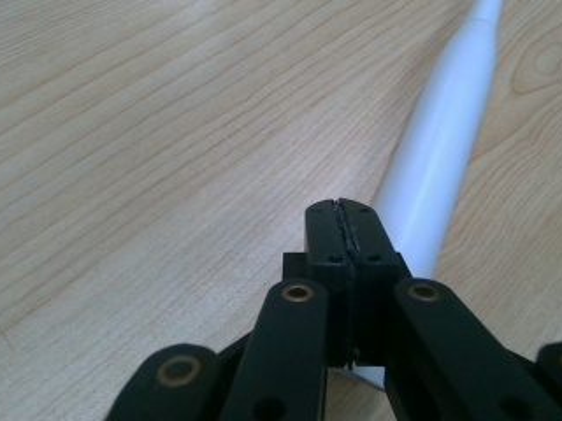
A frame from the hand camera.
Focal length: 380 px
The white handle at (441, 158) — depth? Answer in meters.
approx. 0.133 meters
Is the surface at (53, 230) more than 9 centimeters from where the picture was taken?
yes
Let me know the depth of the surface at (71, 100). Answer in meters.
approx. 0.151 meters
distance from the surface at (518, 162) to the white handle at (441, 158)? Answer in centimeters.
approx. 4.4 centimeters
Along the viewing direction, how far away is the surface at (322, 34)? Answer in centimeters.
approx. 17.1 centimeters
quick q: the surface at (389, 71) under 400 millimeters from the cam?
yes
